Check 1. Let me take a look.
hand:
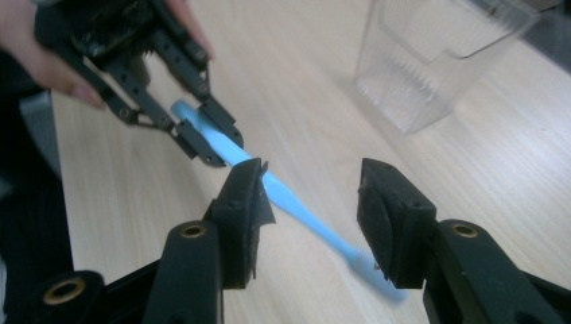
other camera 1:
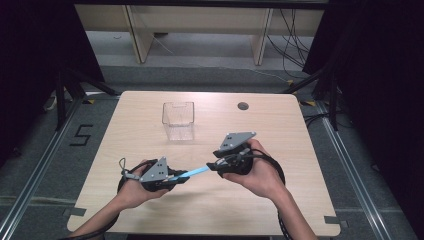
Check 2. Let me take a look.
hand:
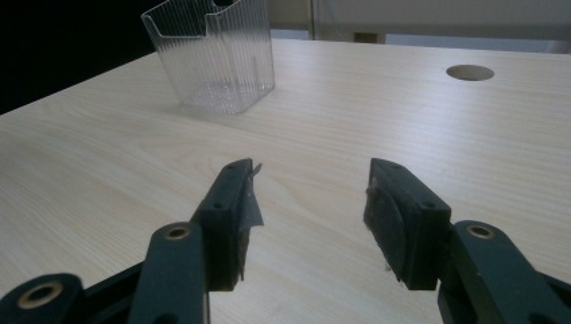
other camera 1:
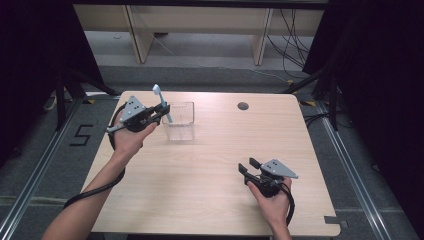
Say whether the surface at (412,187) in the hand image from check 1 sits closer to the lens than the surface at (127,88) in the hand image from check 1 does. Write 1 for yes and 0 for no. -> 1
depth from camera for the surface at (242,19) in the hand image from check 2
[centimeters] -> approx. 28.4 cm
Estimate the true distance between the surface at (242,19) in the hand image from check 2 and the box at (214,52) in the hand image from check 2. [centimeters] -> approx. 4.1 cm
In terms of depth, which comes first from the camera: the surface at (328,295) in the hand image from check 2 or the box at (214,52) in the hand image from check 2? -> the surface at (328,295) in the hand image from check 2
